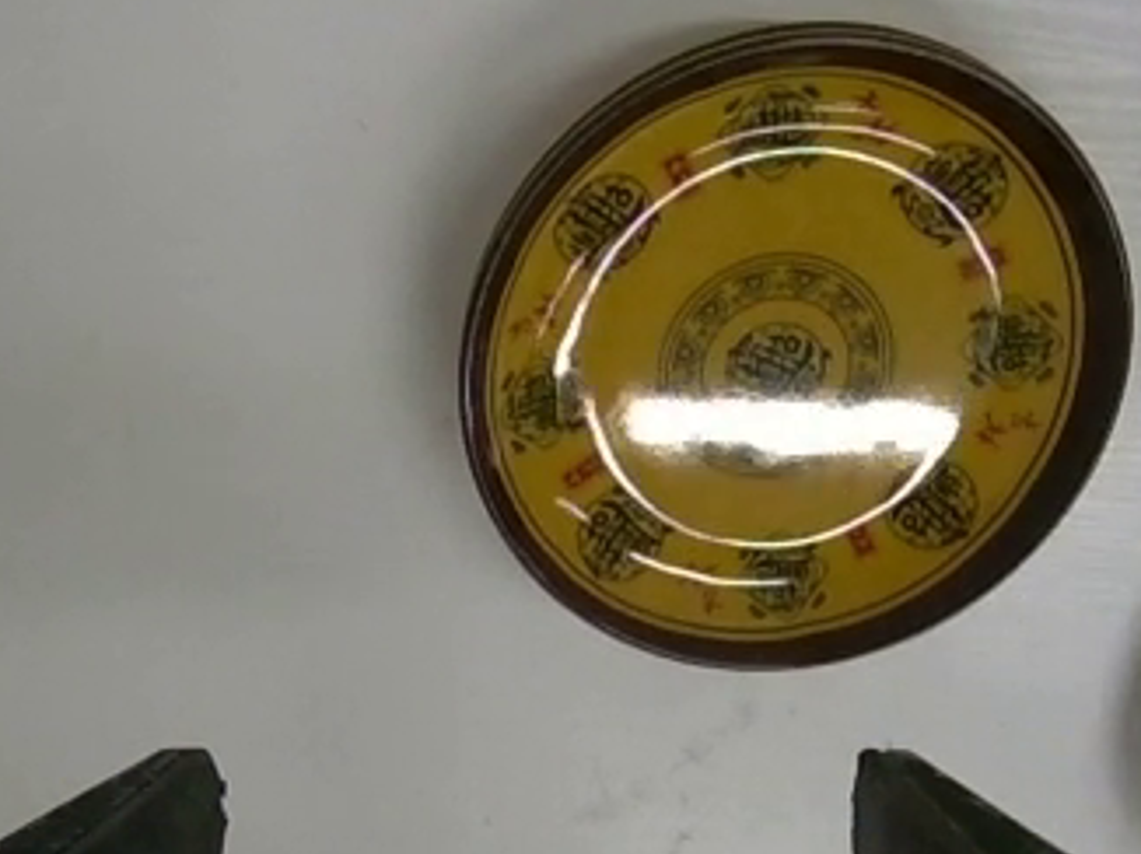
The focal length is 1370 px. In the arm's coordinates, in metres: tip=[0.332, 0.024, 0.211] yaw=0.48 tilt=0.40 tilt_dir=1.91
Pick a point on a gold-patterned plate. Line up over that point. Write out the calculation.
Gold-patterned plate: pixel (799, 330)
Spot straight below the gripper: (508, 336)
Error right in the picture ~ 0.067 m
Error up in the picture ~ -0.003 m
Picture right, in the arm's axes = (cos(yaw), sin(yaw)) = (cos(0.48), sin(0.48)) = (0.887, 0.462)
Picture up, in the arm's axes = (-sin(yaw), cos(yaw)) = (-0.462, 0.887)
Move = error right * picture right + error up * picture up = 0.067 * (0.887, 0.462) + (-0.003) * (-0.462, 0.887) = (0.061, 0.028) m
Goal = tip + move = (0.332, 0.024) + (0.061, 0.028) = (0.393, 0.052) m
Length of the move = sqrt(0.061**2 + 0.028**2) = 0.067 m
Lined up before moving (within 0.02 m)? 0.067 >= 0.02, so no
